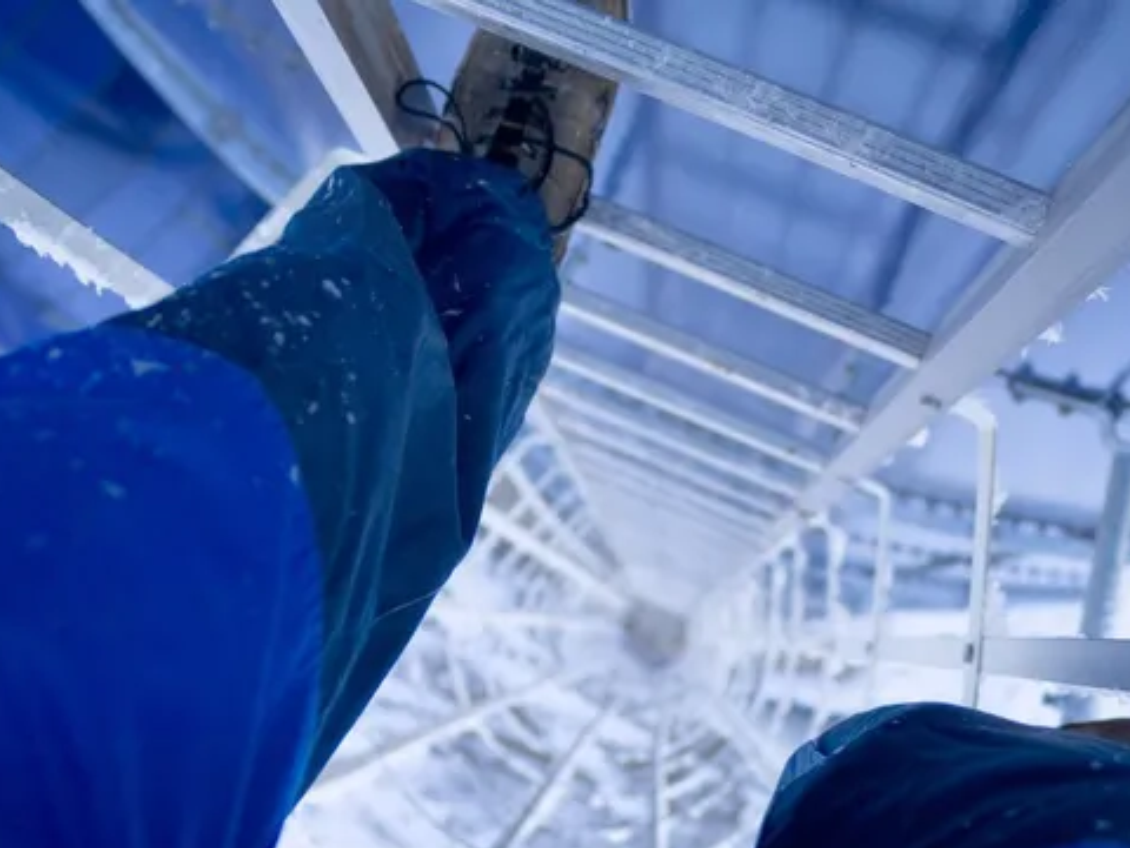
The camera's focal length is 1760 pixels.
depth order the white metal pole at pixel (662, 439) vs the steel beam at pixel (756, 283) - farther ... the white metal pole
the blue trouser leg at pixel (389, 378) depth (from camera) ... 1055 mm
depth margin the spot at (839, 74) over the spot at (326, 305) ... 434 mm
